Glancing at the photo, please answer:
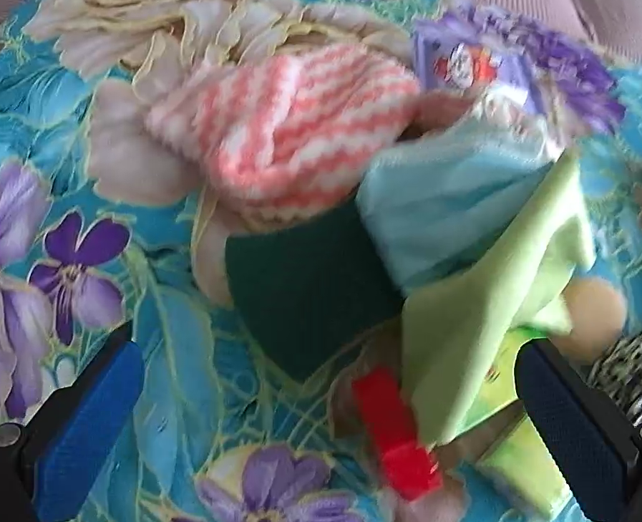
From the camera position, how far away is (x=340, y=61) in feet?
0.938

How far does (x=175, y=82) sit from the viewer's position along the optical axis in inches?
10.77

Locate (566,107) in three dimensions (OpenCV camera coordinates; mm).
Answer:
(200, -120, 301)

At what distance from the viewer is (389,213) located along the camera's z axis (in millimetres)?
177

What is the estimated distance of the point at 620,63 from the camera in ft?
1.149

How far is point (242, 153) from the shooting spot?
210mm

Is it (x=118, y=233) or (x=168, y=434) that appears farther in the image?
(x=118, y=233)

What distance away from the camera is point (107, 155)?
0.804 feet

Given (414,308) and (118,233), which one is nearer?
(414,308)

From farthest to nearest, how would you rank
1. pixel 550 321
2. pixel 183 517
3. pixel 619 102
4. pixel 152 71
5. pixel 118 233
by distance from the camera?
pixel 619 102 > pixel 152 71 > pixel 118 233 > pixel 550 321 > pixel 183 517

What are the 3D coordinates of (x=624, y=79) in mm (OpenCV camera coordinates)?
(300, -170, 330)

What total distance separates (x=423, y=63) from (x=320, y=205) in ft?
0.464

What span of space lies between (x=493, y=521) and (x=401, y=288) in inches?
4.83

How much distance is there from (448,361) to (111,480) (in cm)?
15.7

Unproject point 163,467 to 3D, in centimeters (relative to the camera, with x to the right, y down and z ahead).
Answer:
(-7.0, 9.5, 17.4)

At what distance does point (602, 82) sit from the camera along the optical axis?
323mm

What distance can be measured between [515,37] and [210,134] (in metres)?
0.300

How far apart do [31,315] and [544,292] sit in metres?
0.254

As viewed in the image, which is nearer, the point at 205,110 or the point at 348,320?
the point at 348,320

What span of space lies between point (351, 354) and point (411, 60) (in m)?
0.229

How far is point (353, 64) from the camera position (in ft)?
0.931

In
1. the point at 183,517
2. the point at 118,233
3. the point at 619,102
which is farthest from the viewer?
the point at 619,102

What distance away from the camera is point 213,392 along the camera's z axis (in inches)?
7.61
